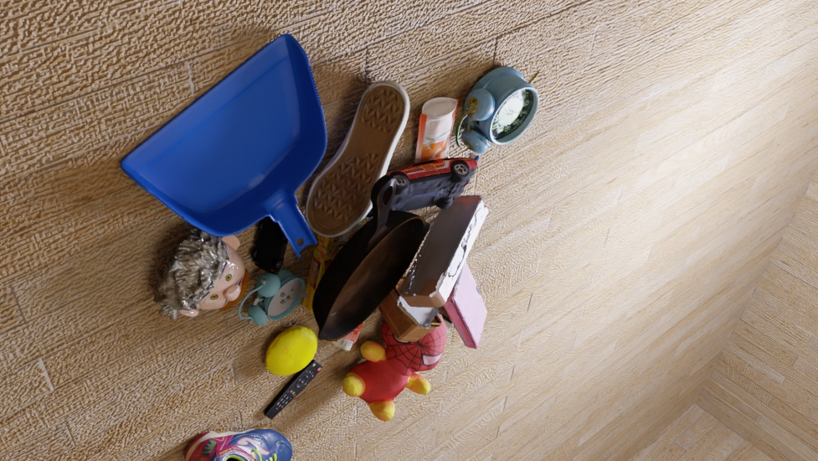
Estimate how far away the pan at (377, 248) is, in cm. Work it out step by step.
Edges: (401, 211), (322, 339)
Actual size: about 21.1 cm
Size in pixels = sqrt((401 - 322)^2 + (339 - 211)^2) = 150 px
Focal length: about 770 px
Distance from the camera = focal length * actual size / size in pixels = 770 * 21.1 / 150 = 108.3 cm
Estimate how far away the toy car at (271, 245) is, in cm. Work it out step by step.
Edges: (275, 221), (262, 270)
Actual size: about 6.8 cm
Size in pixels = sqrt((275 - 262)^2 + (270 - 221)^2) = 51 px
Distance from the camera = focal length * actual size / size in pixels = 770 * 6.8 / 51 = 102.7 cm
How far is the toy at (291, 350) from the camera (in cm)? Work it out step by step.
Edges: (266, 350), (316, 350)
Actual size: about 8.0 cm
Size in pixels = 316 - 266 = 50 px
Distance from the camera = focal length * actual size / size in pixels = 770 * 8.0 / 50 = 123.2 cm
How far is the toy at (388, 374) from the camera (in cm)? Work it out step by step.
Edges: (441, 315), (369, 409)
Actual size: about 21.2 cm
Size in pixels = sqrt((441 - 369)^2 + (409 - 315)^2) = 118 px
Distance from the camera = focal length * actual size / size in pixels = 770 * 21.2 / 118 = 138.3 cm
